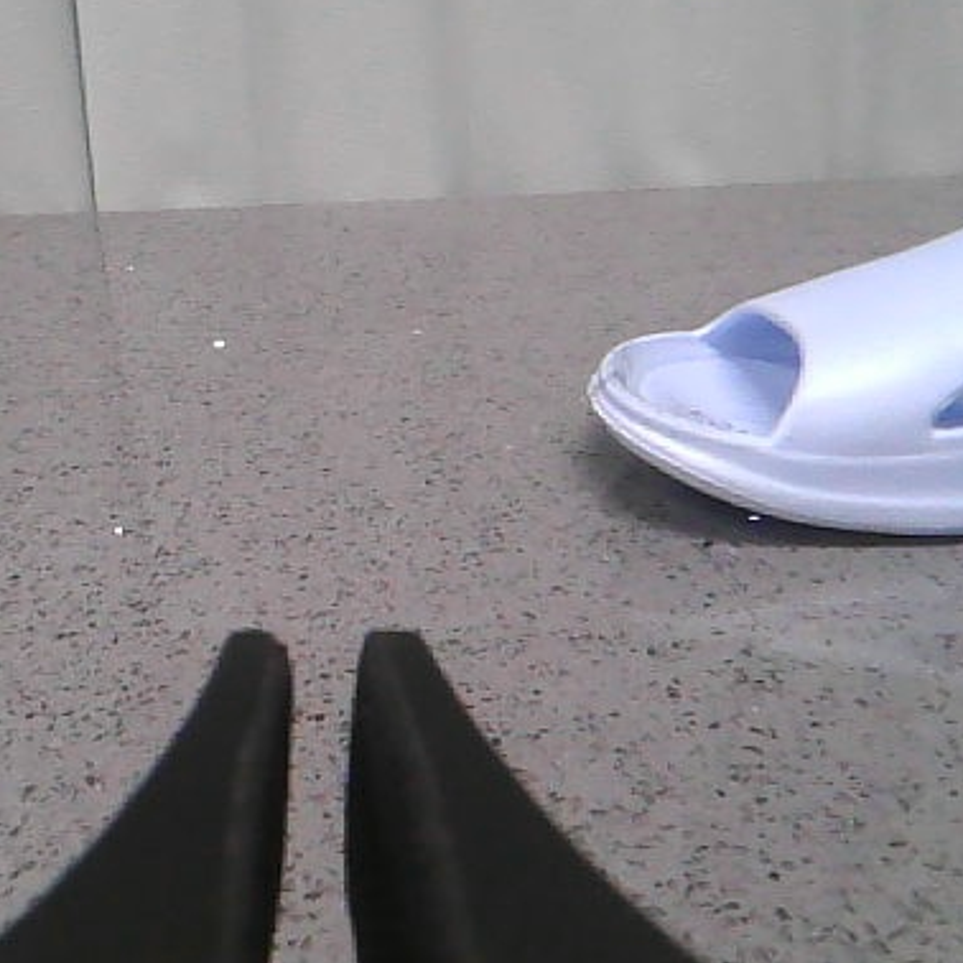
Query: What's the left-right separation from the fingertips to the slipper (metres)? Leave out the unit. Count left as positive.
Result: -0.140
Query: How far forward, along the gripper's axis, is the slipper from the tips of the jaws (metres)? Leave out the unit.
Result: 0.184
